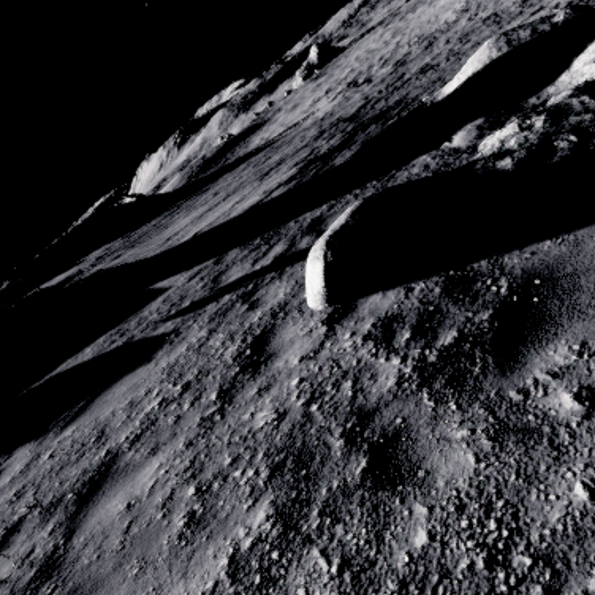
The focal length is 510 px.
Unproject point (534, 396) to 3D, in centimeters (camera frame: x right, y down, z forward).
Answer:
(129, 53, 303)

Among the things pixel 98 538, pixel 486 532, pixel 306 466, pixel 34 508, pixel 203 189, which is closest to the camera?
pixel 486 532

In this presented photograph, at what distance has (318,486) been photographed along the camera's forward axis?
3291 mm

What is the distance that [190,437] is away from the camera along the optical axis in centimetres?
469

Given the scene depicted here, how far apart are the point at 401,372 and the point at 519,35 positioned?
29.6ft

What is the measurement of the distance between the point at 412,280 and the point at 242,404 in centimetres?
201

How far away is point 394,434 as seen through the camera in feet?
11.0

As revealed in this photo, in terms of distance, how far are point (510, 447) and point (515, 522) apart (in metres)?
0.45

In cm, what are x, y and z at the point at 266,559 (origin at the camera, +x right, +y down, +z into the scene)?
(-19, 145, 300)

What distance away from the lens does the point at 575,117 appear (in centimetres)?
559

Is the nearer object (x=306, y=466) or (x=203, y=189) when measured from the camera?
(x=306, y=466)

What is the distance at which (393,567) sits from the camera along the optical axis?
257cm

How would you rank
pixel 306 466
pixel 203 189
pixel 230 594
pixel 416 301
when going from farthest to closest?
pixel 203 189
pixel 416 301
pixel 306 466
pixel 230 594

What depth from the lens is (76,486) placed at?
5102 mm

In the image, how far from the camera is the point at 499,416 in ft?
9.96

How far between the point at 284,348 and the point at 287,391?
837 millimetres

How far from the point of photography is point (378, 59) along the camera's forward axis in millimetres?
48134

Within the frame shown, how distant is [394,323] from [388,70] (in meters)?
37.1

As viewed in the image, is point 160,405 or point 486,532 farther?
point 160,405

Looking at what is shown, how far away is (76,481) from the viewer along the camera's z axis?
5195 mm

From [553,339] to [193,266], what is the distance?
962 centimetres

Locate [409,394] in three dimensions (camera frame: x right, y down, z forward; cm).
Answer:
(73, 64, 361)

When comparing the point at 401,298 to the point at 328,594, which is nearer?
the point at 328,594
